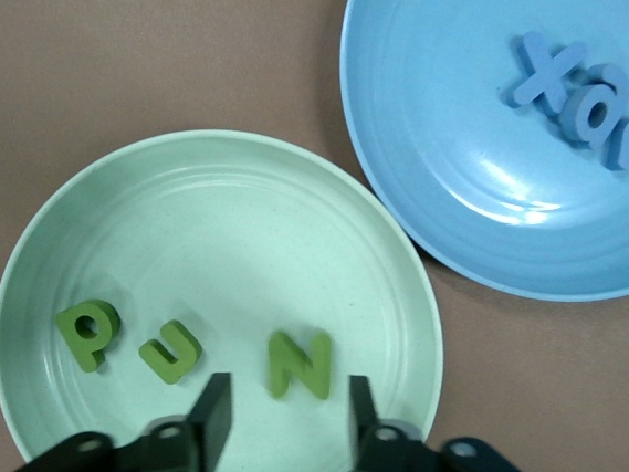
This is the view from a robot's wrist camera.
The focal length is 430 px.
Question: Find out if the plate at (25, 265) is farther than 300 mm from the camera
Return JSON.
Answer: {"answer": false}

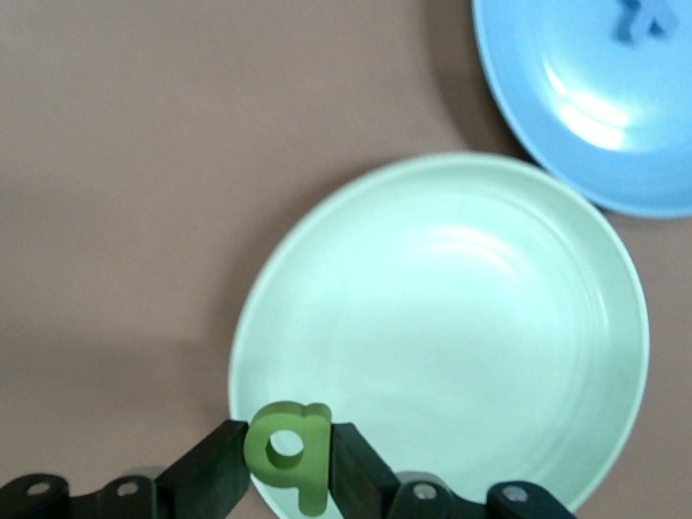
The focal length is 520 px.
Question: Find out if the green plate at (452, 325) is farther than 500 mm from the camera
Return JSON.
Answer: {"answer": false}

